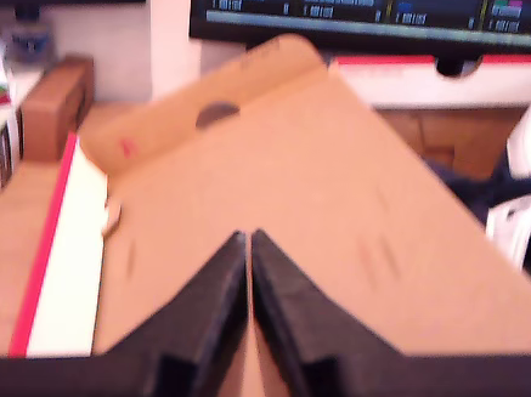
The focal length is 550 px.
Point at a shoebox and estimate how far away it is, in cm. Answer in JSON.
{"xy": [57, 102], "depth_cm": 49.5}
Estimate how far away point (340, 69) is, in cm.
43.4
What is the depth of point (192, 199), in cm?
36.3
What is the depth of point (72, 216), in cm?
35.5
